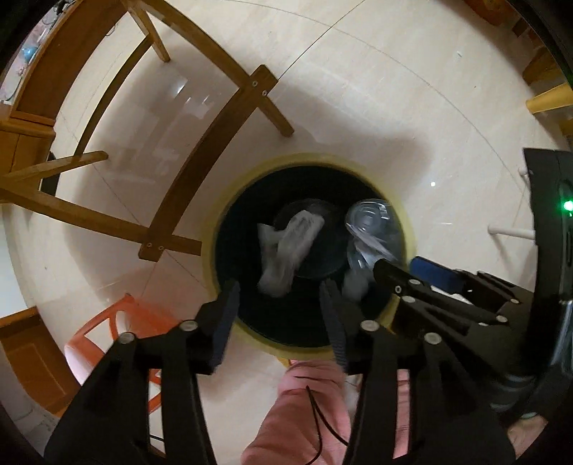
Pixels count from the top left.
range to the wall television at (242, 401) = Wall television not visible.
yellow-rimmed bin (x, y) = (408, 229)
